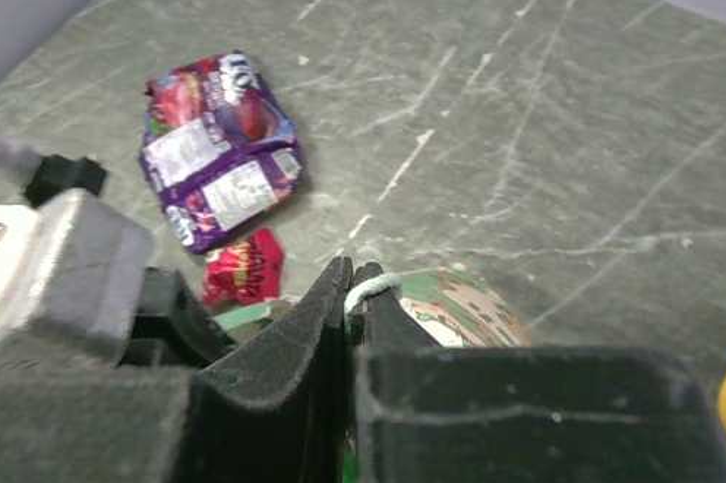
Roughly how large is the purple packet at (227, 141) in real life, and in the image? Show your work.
Real size ≈ 15.1 cm
Edges: (149, 181), (284, 113)
Apparent size = √((284 − 149)² + (181 − 113)²) = 151 px
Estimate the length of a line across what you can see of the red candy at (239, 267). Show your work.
Real size ≈ 6.7 cm
Edges: (207, 267), (281, 267)
Apparent size = 281 − 207 = 74 px
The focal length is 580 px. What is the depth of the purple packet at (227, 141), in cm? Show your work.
Depth = focal length × real size ÷ apparent size = 580 × 15.1 ÷ 151 = 58.0 cm
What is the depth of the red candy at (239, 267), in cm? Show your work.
Depth = focal length × real size ÷ apparent size = 580 × 6.7 ÷ 74 = 52.5 cm
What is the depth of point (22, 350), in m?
0.126
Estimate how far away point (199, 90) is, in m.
0.611
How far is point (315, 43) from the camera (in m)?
0.670
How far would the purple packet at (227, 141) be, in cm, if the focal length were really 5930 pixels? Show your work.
Depth = focal length × real size ÷ apparent size = 5930 × 15.1 ÷ 151 = 593.0 cm
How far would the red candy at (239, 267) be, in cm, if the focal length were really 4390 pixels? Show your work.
Depth = focal length × real size ÷ apparent size = 4390 × 6.7 ÷ 74 = 397.5 cm
